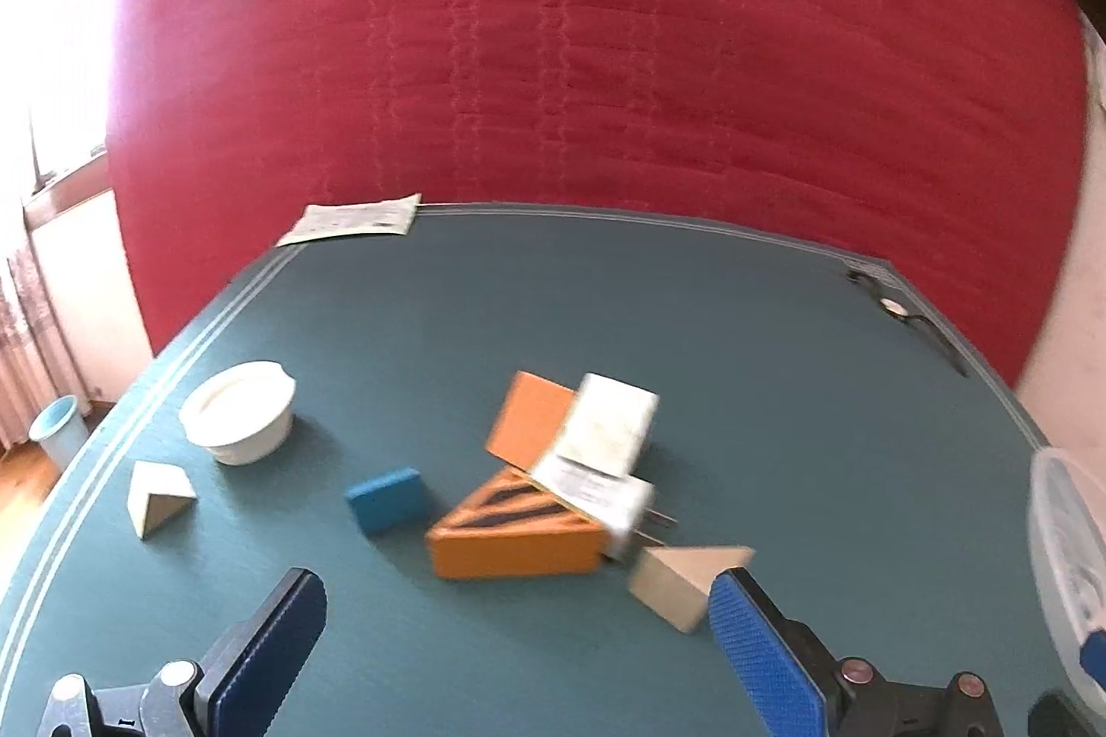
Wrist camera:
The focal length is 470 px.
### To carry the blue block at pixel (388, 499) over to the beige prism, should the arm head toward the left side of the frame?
no

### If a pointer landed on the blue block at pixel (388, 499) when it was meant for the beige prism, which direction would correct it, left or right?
right

